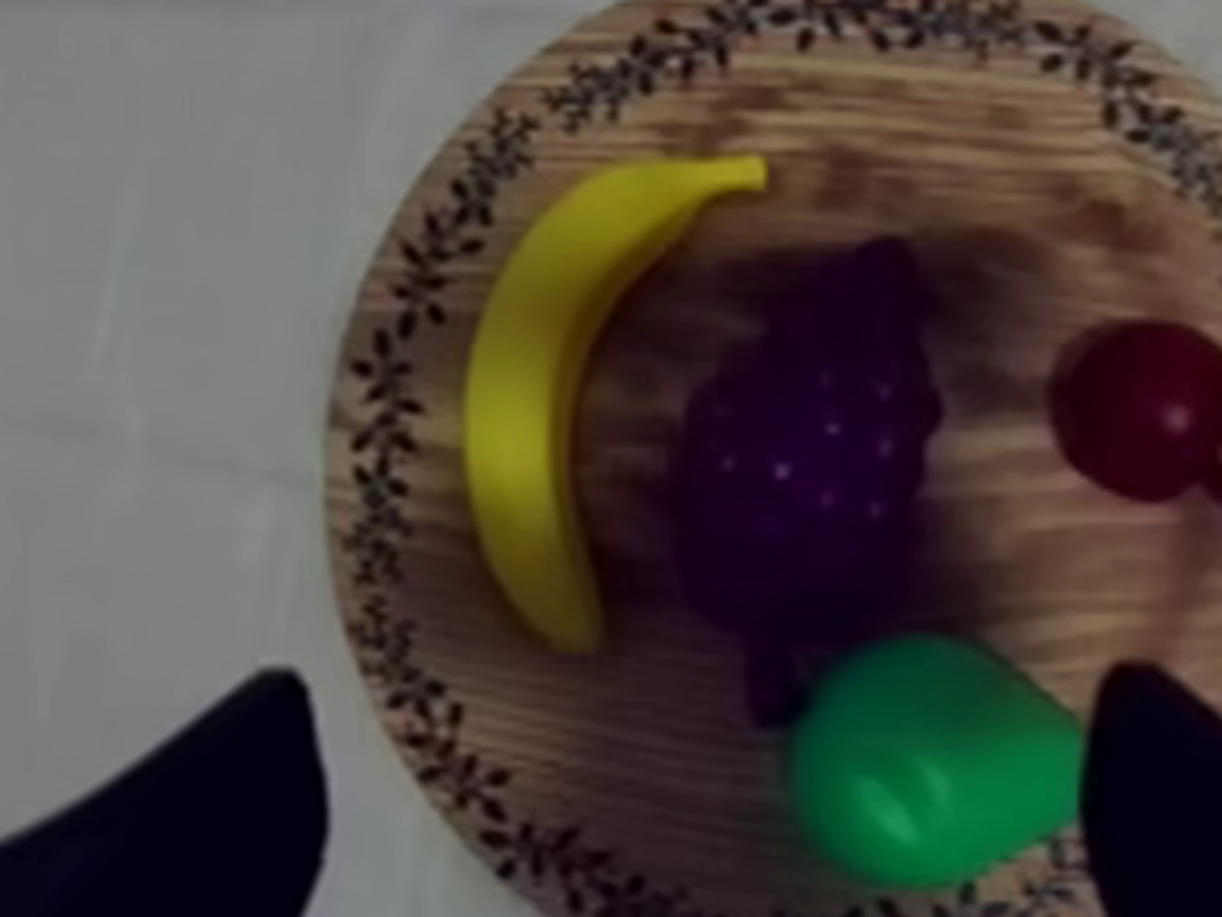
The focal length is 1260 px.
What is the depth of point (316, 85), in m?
0.388
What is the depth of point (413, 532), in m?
0.362
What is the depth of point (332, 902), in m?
0.362
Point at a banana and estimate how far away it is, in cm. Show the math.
Pixel: (609, 230)
Edge pixels: (502, 591), (653, 163)
Size in the image = √((653 - 502)² + (591 - 163)²) = 454 px
Actual size ≈ 12.6 cm
Depth = focal length × actual size / size in the image = 1260 × 12.6 / 454 = 35.0 cm
